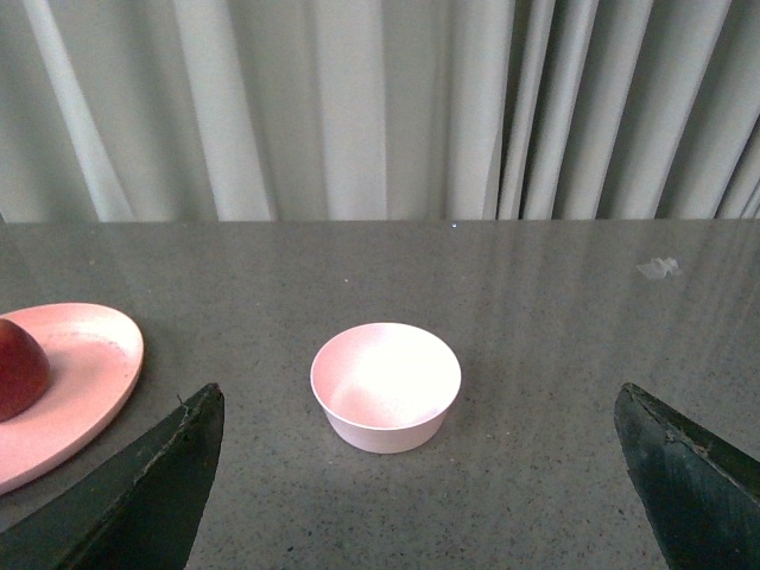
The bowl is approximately 11.8 cm in width.
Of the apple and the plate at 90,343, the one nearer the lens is the apple.
